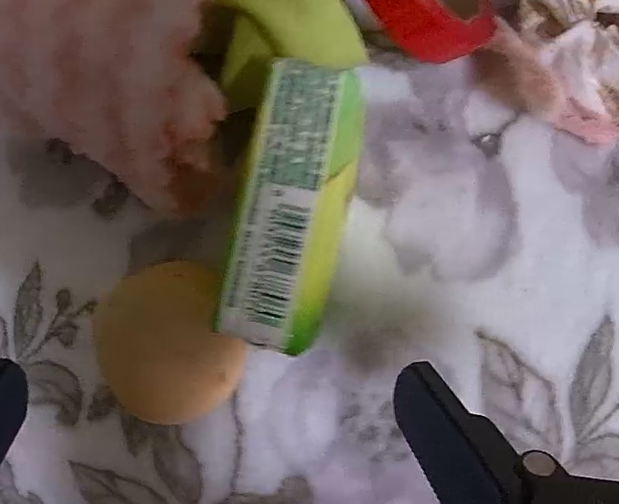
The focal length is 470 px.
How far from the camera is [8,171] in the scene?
16.2 cm

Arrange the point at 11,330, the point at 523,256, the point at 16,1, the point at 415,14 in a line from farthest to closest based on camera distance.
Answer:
the point at 11,330 > the point at 523,256 > the point at 415,14 > the point at 16,1

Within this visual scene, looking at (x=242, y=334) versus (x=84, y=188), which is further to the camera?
(x=84, y=188)

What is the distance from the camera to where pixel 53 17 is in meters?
0.091

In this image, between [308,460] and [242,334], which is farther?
[308,460]

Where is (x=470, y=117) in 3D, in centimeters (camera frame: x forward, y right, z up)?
(14.1, 5.3, 4.2)

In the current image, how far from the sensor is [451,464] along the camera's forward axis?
0.089 metres

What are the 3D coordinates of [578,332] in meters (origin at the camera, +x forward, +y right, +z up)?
(0.132, 0.087, -0.026)

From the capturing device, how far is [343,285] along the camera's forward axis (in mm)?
142

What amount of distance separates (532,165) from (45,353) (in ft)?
0.602

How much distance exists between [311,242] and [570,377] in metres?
0.100

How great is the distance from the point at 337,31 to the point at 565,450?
14.3 cm

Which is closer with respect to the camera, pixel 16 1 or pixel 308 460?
pixel 16 1

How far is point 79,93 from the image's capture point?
0.336ft

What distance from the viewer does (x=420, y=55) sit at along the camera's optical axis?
0.127 metres

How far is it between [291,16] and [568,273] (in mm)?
111

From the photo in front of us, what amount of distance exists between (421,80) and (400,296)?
0.069 m

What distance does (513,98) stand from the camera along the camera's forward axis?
140mm

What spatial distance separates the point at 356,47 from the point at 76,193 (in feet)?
0.368

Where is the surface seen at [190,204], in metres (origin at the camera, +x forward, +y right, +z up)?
(0.124, -0.032, 0.013)

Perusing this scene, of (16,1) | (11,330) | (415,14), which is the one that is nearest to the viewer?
(16,1)

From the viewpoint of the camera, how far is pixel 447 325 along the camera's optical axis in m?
0.137

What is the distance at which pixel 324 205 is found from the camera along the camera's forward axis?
99 millimetres
